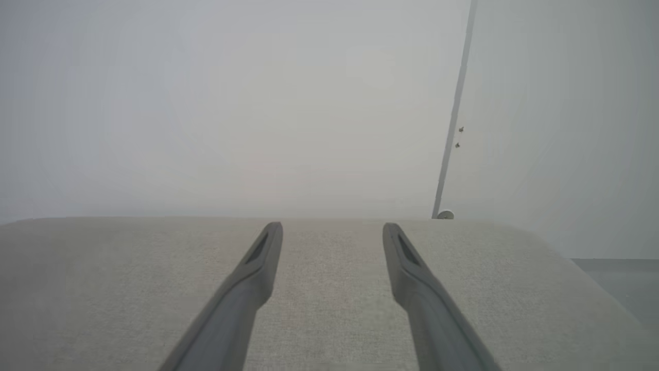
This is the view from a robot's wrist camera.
Is the spot at pixel column 191, row 182 nearer than 200 millimeters to the camera or not?
Answer: Nope
Find the distance between the spot at pixel column 191, row 182 and the spot at pixel column 121, row 78.
Answer: 252 millimeters
How far is the spot at pixel column 121, row 78 from where the picture was taken?
Answer: 514 millimeters
